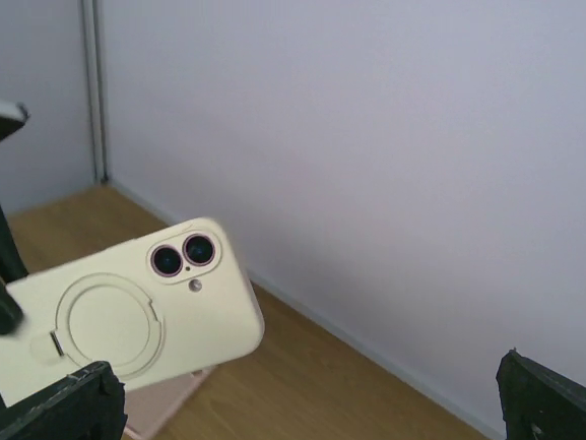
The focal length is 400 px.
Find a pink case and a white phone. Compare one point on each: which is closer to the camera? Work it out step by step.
Pink case: at (150, 405), depth: about 51.1 cm
White phone: at (161, 305), depth: about 19.9 cm
Depths: 19.9 < 51.1
Closer: white phone
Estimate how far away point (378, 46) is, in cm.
48.3
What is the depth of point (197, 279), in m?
0.200
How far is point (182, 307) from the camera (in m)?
0.199
